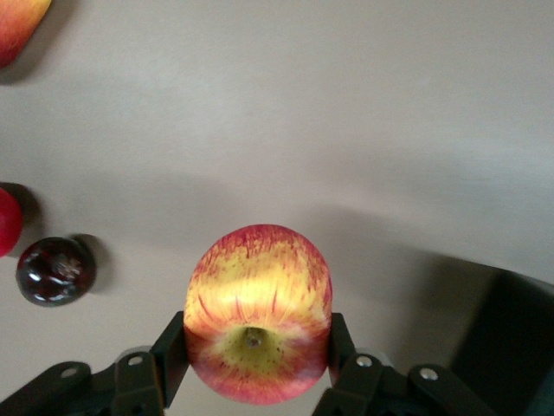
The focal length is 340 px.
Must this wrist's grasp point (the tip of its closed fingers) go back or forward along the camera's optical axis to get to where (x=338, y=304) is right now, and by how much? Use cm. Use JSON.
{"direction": "forward", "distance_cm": 14.8}

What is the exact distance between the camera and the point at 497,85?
0.861 ft

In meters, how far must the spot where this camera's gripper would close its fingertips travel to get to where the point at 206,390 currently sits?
0.228

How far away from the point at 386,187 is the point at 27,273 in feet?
1.017

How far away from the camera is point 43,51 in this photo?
0.288m

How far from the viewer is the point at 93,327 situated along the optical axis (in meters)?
0.342

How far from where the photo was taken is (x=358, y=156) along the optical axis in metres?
0.283

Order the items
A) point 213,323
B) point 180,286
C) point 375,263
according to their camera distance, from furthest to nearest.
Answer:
point 180,286 → point 375,263 → point 213,323

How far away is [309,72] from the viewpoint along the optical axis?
27.3 cm

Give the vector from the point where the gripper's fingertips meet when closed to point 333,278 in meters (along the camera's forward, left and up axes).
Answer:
(0.143, -0.060, 0.001)

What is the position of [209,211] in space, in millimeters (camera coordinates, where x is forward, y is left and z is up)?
(305, 63, 1)

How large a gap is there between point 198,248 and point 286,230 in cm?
17.5

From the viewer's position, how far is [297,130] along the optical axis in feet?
0.930

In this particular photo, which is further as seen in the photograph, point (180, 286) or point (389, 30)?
point (180, 286)

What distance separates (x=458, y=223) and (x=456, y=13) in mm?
166

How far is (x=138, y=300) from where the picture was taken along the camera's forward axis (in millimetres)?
330

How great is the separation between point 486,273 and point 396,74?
7.44 inches

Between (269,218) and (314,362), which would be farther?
(269,218)

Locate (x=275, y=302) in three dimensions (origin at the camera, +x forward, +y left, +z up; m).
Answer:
(0.125, 0.002, -0.034)

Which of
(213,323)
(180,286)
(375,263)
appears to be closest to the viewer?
(213,323)

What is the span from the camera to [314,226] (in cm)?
29.9

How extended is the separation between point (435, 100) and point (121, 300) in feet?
1.117

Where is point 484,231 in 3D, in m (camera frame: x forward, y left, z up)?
(0.287, -0.176, -0.017)

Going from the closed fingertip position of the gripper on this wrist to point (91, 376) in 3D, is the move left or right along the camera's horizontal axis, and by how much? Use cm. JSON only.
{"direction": "left", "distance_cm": 5.2}

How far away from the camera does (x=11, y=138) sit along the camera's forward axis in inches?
12.09

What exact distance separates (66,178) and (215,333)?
0.862 ft
